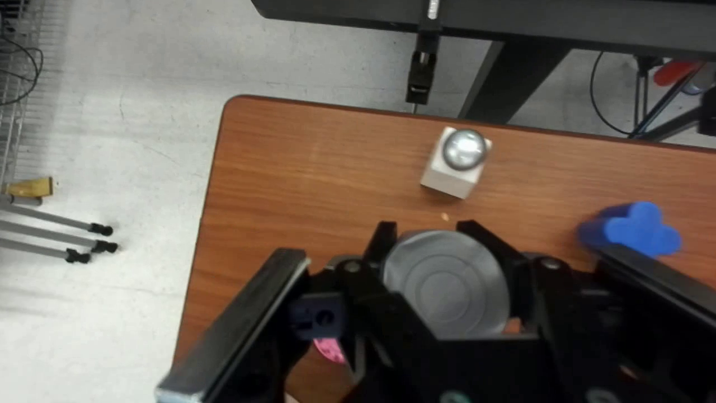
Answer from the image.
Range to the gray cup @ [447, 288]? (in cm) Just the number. 13.3
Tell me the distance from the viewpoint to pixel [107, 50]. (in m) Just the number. 1.181
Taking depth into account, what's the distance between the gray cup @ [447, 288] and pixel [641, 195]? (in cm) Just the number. 24.9
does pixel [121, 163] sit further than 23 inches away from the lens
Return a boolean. True
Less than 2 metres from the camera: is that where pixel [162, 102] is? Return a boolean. True
